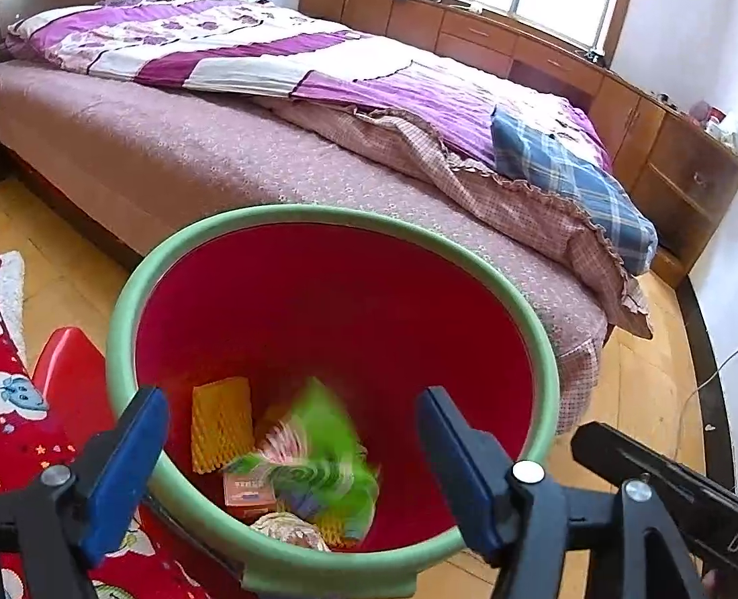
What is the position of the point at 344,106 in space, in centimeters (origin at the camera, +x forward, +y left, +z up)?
(67.4, 3.4, 34.1)

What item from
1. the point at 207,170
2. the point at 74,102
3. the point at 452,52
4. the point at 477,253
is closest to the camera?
the point at 477,253

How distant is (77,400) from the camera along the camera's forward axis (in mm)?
250

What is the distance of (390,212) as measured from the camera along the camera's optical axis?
1.868 ft

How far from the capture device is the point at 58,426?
15.1 centimetres

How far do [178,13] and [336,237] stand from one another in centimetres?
167.6

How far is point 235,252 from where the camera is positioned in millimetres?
264

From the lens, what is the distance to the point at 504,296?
261 millimetres

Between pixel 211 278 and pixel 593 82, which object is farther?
pixel 593 82

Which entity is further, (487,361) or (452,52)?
(452,52)

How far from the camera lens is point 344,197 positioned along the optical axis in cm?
57.9

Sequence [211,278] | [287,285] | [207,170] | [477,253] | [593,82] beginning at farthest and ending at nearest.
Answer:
1. [593,82]
2. [207,170]
3. [477,253]
4. [287,285]
5. [211,278]

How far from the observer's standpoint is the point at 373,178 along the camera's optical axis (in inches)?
24.85

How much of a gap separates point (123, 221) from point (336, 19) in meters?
2.609

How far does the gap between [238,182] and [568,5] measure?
2972 millimetres

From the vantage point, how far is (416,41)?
242.5 centimetres

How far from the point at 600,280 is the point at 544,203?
134mm

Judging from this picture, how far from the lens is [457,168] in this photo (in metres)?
0.595

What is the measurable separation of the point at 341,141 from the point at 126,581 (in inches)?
27.60

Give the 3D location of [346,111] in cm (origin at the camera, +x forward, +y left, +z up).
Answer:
(67.1, 3.0, 33.0)

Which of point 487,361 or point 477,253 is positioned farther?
point 477,253

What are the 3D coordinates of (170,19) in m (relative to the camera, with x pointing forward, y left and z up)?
(1.225, 0.743, 1.132)

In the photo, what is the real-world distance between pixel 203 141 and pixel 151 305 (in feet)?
1.760
